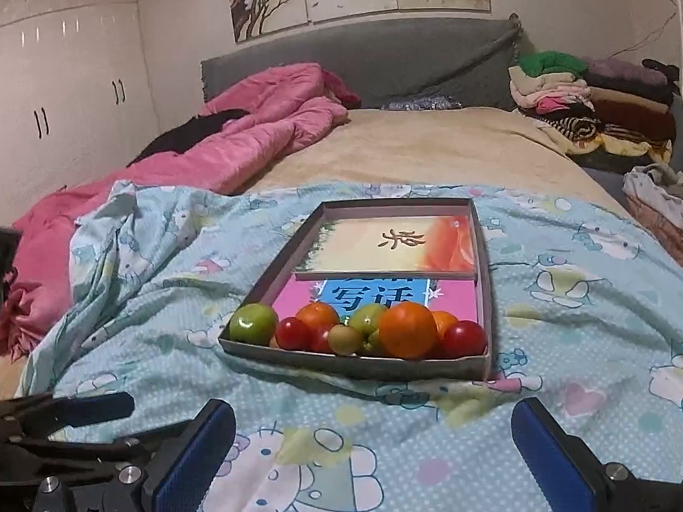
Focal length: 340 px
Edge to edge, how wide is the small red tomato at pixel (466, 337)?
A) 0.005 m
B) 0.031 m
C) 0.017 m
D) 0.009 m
B
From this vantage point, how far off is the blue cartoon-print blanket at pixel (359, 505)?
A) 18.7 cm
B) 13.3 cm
A
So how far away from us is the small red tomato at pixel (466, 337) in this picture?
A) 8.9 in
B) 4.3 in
A
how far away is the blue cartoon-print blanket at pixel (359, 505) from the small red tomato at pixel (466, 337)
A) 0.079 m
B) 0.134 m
B
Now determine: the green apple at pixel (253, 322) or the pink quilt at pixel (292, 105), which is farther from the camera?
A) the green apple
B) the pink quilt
B
